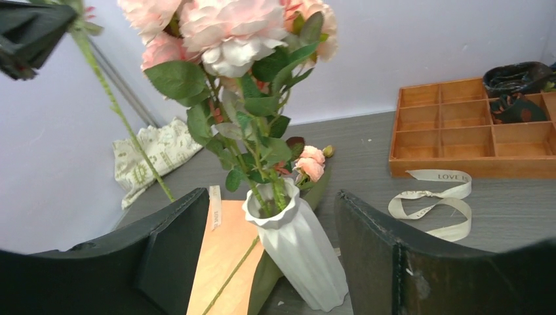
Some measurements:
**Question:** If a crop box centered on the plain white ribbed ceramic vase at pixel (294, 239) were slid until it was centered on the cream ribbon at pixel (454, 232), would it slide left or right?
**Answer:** right

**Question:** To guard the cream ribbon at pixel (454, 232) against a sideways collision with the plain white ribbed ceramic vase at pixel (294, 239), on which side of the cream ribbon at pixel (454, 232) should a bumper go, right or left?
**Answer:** left

